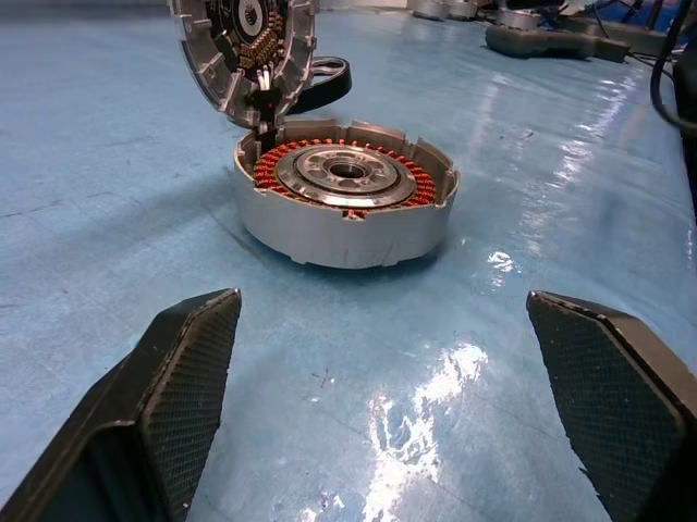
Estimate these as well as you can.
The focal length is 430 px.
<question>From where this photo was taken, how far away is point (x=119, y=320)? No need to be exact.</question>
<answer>13 cm.</answer>
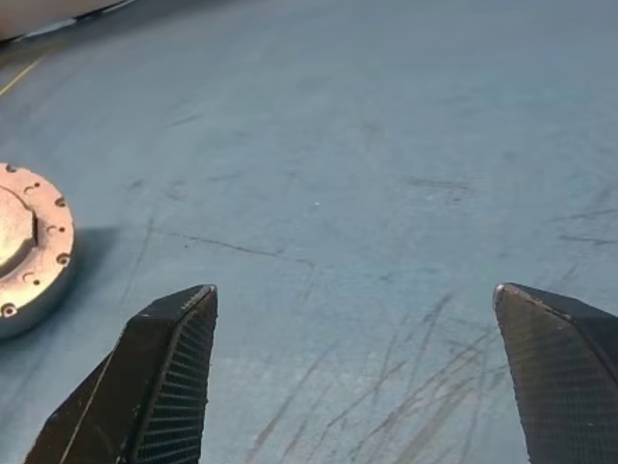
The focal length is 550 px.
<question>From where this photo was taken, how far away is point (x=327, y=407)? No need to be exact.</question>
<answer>18 cm.</answer>
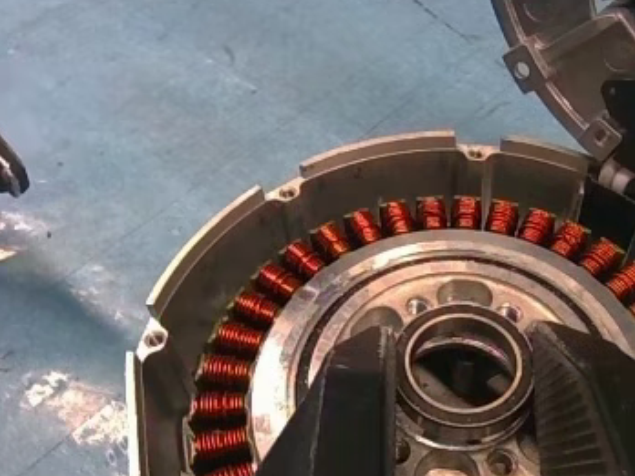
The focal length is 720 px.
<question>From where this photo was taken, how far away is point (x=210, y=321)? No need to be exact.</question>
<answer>12 cm.</answer>
